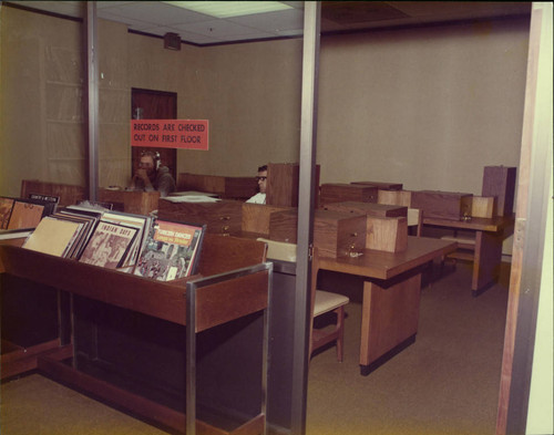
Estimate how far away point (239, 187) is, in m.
4.543
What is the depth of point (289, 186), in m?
3.338
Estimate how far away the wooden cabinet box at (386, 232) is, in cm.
345.9
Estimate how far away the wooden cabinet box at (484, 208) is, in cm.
539.8
